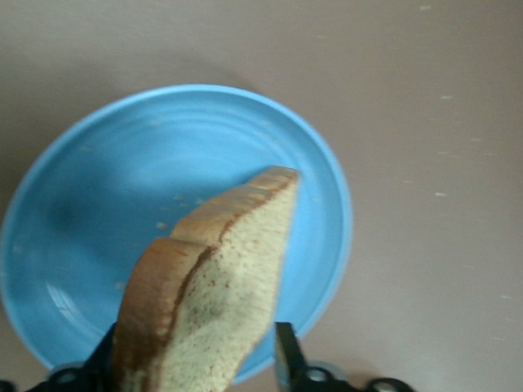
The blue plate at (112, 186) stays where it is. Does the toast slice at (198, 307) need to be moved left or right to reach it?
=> left
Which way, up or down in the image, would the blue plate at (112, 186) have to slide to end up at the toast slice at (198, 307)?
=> down
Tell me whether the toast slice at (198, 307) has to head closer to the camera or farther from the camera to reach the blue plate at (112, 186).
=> farther
